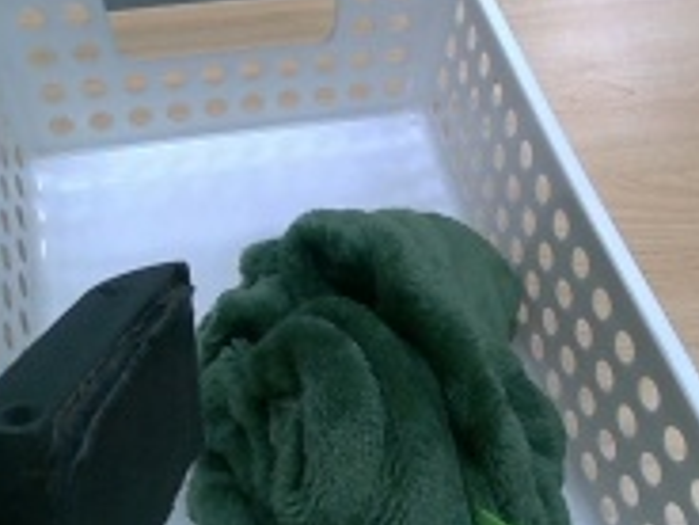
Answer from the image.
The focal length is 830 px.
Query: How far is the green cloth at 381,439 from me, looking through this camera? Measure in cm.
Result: ~15.5 centimeters
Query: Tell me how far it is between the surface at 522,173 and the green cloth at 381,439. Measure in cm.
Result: ~12.5 centimeters
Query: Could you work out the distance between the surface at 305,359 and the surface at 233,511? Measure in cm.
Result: ~5.1 centimeters
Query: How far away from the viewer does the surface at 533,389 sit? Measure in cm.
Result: ~22.4 centimeters
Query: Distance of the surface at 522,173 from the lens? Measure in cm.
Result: ~25.3 centimeters
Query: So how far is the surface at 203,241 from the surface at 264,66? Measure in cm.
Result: ~6.9 centimeters
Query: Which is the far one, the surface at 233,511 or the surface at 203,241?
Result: The surface at 203,241
